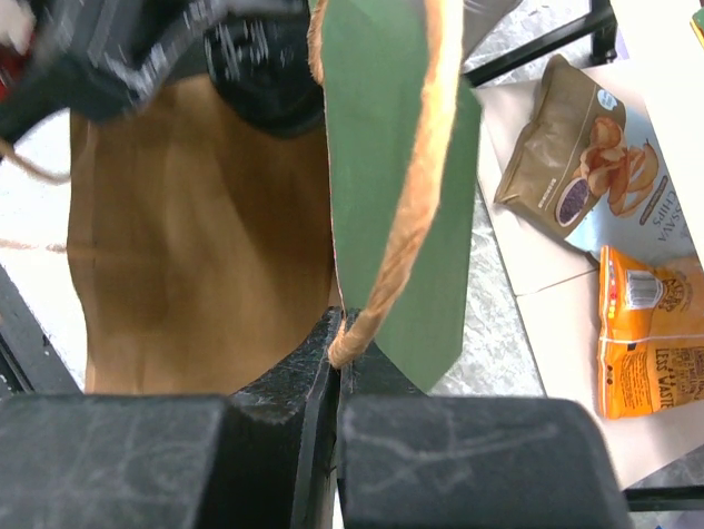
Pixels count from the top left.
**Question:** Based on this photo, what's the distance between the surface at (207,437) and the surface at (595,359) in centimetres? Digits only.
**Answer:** 52.2

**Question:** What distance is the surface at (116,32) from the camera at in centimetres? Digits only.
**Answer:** 8.2

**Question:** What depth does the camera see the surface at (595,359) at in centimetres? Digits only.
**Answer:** 46.7

